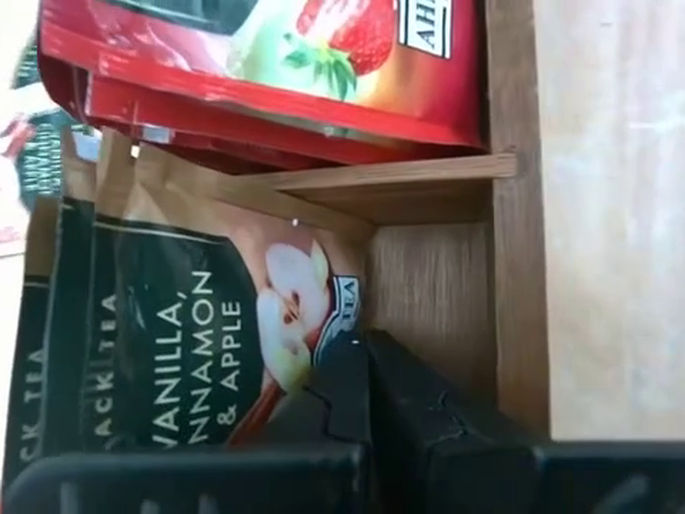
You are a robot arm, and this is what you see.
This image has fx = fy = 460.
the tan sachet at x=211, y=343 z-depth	0.09 meters
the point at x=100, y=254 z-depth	0.07 meters
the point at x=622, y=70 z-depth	0.12 meters
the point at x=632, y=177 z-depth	0.12 meters
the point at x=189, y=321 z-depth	0.08 meters
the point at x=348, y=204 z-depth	0.11 meters
